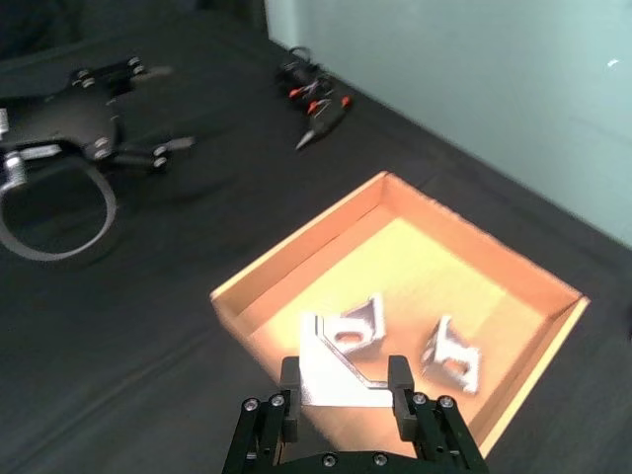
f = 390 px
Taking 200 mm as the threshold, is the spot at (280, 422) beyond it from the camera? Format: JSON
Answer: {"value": false}
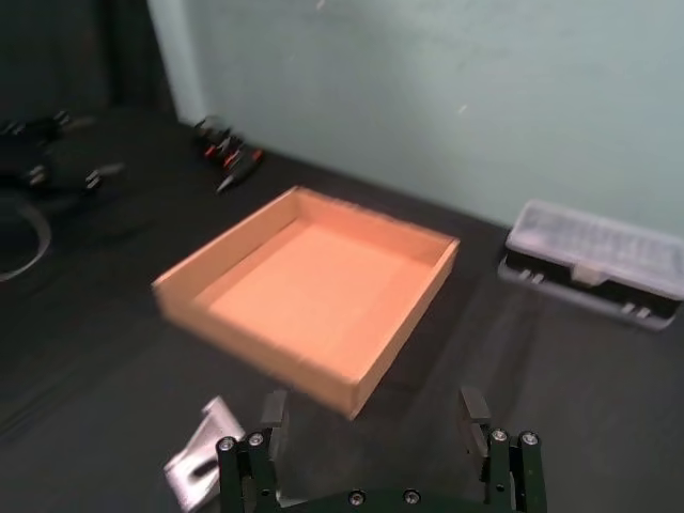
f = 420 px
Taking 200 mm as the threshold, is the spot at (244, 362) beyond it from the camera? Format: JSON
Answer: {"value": true}
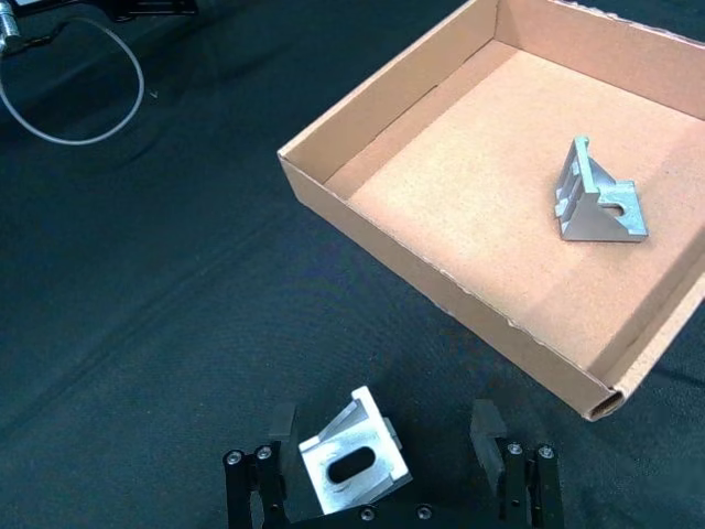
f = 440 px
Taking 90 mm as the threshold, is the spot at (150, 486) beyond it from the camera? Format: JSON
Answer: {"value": true}
